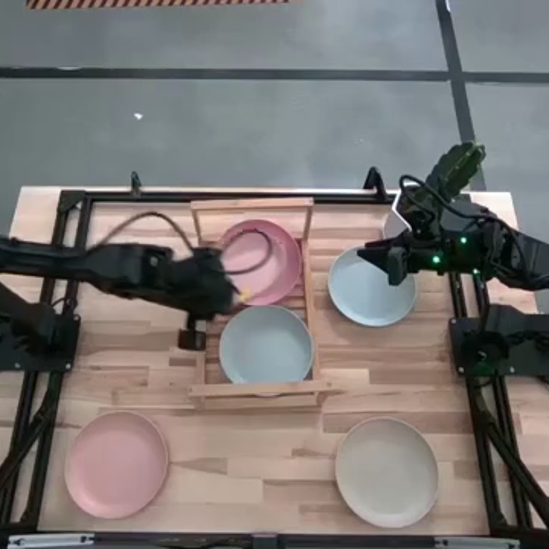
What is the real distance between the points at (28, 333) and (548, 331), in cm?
92.6
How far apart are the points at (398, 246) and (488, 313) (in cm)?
29.3
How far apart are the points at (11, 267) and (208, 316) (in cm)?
32.3
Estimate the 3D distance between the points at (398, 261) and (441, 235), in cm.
11.1
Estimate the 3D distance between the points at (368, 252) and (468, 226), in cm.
18.5
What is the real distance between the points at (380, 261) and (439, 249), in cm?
9.8
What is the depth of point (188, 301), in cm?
79.1
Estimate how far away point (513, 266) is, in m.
0.707
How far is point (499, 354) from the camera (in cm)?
93.3
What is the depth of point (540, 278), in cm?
70.1
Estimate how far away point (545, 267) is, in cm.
70.3
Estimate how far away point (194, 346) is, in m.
0.816
